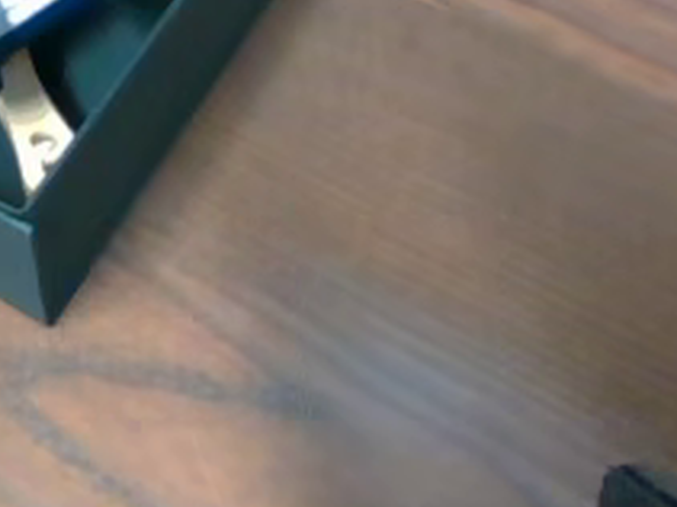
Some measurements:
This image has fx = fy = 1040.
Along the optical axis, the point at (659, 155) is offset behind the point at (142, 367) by 3.1 inches.
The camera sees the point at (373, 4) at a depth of 17.5 inches.
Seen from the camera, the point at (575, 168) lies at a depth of 16.7 inches.
